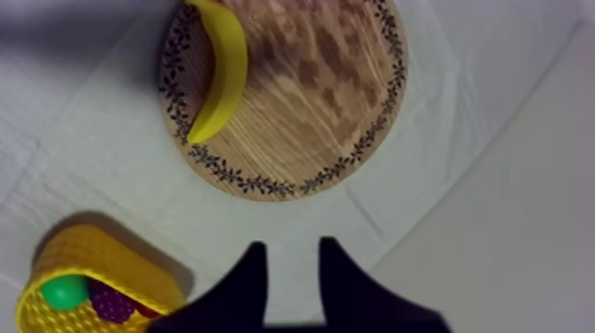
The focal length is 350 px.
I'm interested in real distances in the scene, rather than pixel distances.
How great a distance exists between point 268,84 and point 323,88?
6.8 centimetres

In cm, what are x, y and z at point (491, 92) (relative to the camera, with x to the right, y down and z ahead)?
(32.2, -13.0, 52.5)

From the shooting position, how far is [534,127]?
1.845ft

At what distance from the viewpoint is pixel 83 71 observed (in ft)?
0.908

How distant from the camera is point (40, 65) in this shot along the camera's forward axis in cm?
25.2

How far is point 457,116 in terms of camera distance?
1.690ft

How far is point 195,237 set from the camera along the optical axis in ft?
1.387

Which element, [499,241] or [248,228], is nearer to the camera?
[248,228]

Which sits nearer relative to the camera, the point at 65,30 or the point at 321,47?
the point at 65,30

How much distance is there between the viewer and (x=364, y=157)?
0.458 metres

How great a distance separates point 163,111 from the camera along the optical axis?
1.050 ft

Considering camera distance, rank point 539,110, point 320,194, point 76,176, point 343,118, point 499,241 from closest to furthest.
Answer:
point 76,176, point 343,118, point 320,194, point 499,241, point 539,110

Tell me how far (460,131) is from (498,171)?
0.125 meters

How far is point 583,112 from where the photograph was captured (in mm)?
515

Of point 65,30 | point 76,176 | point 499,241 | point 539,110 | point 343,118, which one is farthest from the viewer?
point 539,110

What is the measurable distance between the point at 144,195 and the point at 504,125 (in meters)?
0.621

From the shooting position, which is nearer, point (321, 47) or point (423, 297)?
point (321, 47)

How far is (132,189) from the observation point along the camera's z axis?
357 millimetres

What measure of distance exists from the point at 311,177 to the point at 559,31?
61.6 centimetres

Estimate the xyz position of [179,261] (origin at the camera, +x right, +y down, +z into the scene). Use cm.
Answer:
(-17.2, 12.7, 43.0)

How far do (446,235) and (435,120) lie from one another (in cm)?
21.5

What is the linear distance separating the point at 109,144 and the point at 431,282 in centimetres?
53.4

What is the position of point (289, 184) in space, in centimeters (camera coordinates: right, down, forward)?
(-2.1, 2.1, 42.9)
